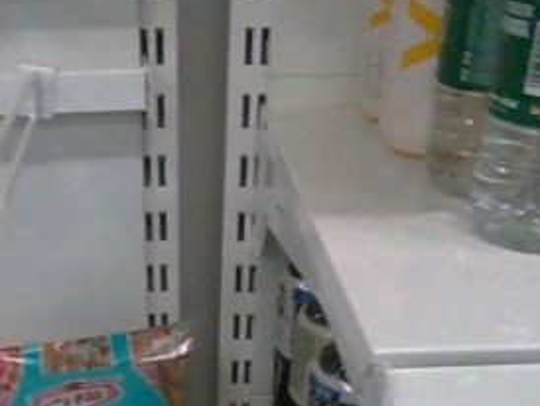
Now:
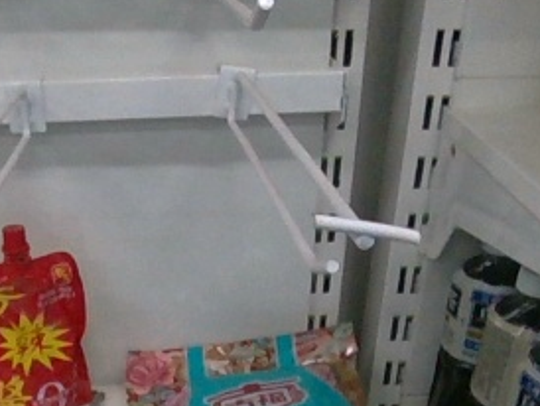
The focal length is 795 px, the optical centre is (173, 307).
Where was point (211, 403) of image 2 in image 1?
[32, 401]
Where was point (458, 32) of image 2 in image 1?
[267, 30]
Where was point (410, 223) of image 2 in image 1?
[240, 221]
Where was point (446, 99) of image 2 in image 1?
[262, 97]
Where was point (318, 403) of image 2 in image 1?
[131, 401]
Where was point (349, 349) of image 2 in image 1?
[184, 348]
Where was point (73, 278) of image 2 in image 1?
out of view
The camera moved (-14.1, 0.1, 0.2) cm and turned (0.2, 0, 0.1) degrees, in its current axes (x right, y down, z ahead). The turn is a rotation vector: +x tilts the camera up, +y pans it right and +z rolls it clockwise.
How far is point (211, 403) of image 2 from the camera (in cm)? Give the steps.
Same point in image 1: (32, 401)
Lens distortion: small
Corrected for the turn = (32, 401) rotated by (-0.2, 0, -0.1) degrees = (32, 404)
Shift in x = 32 - 211 = -179 px
Pixels from centre = 32 - 173 = -141 px
Depth = (focal length · move right - pixels from centre · move ahead) / shift = (795 · (-14.1) - (-141) · 0.2) / (-179) = (-11209.5 - (-28.2)) / (-179) = -11181.3 / (-179) = 62.5 cm
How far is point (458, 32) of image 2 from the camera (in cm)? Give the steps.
Same point in image 1: (267, 30)
Lens distortion: small
Corrected for the turn = (267, 30) rotated by (-0.2, 0, -0.1) degrees = (266, 33)
Shift in x = 266 - 458 = -192 px
Pixels from centre = 266 - 173 = 93 px
Depth = (focal length · move right - pixels from centre · move ahead) / shift = (795 · (-14.1) - 93 · 0.2) / (-192) = (-11209.5 - 18.6) / (-192) = -11228.1 / (-192) = 58.5 cm
